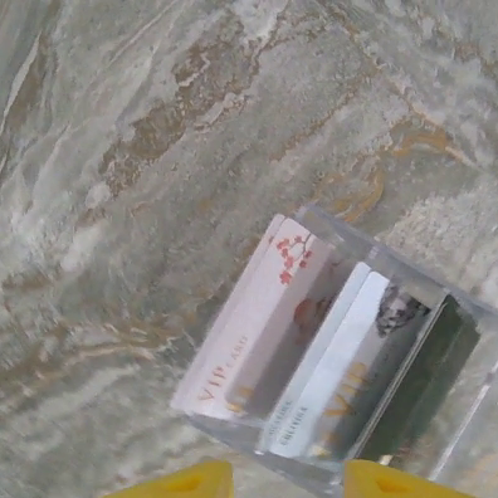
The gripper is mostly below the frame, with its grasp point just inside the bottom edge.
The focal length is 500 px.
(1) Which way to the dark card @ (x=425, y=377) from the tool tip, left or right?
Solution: Right
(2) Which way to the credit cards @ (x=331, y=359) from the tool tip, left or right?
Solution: Right
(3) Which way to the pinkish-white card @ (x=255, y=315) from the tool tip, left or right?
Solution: Left
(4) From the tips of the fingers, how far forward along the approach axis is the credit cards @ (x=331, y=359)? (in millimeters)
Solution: 104 millimeters
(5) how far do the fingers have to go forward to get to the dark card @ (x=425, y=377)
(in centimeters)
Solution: 11.0 centimeters
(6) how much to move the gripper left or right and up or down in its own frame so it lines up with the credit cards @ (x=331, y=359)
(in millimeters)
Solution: Right 18 millimeters / down 36 millimeters
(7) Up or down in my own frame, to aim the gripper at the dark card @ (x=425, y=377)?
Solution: Down
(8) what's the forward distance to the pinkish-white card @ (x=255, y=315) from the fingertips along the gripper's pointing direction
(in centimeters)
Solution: 10.9 centimeters
